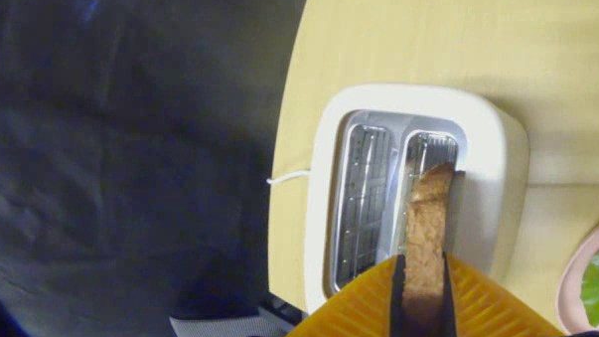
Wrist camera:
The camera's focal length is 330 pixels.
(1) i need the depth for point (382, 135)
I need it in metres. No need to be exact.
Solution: 0.19
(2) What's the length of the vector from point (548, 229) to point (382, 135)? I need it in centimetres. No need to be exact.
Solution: 21
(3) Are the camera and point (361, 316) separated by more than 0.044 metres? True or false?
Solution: True.
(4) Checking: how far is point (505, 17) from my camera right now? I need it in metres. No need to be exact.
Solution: 0.25
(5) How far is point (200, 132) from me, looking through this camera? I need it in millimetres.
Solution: 668
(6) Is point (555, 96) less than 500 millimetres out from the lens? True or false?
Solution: True.
